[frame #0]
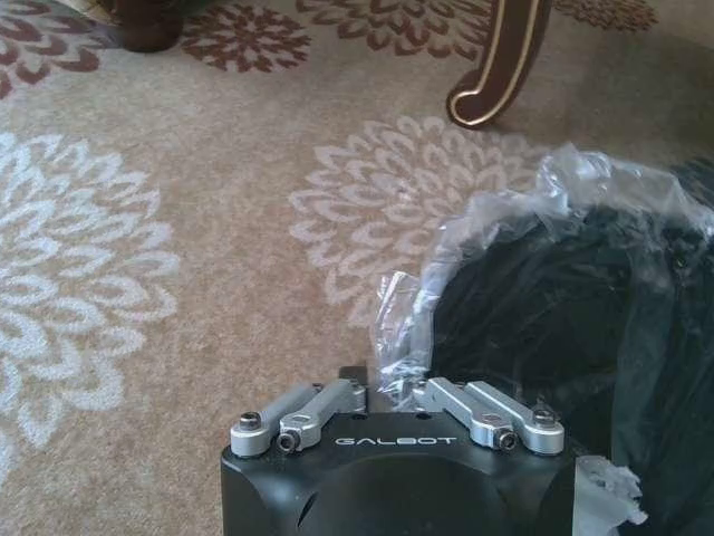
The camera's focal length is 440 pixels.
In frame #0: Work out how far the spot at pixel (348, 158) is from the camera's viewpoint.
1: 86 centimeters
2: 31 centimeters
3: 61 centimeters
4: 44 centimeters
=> 3: 61 centimeters
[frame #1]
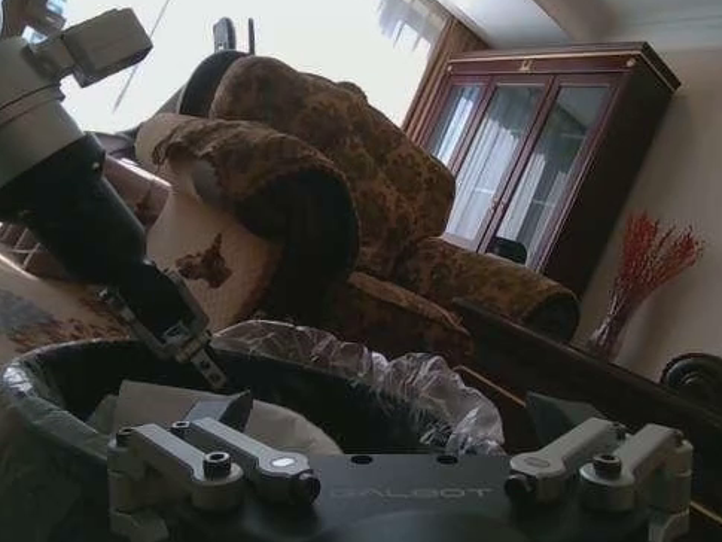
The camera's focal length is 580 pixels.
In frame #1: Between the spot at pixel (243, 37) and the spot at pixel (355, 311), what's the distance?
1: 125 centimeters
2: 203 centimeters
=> 2: 203 centimeters
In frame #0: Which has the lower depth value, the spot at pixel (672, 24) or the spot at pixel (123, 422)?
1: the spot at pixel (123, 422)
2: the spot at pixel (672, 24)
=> 1: the spot at pixel (123, 422)
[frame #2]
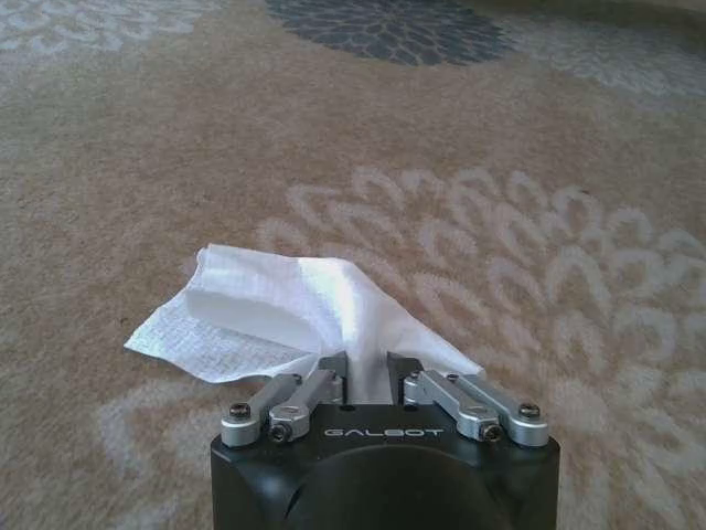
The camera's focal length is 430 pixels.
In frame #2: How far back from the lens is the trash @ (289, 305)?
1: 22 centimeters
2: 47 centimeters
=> 1: 22 centimeters
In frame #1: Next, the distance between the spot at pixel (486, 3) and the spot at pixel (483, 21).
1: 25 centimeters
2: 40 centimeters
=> 1: 25 centimeters
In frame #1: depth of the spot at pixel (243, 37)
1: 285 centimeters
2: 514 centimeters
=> 1: 285 centimeters
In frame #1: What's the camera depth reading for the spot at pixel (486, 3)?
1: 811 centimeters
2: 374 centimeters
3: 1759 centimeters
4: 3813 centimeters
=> 2: 374 centimeters
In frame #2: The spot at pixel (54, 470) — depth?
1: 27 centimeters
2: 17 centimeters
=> 2: 17 centimeters
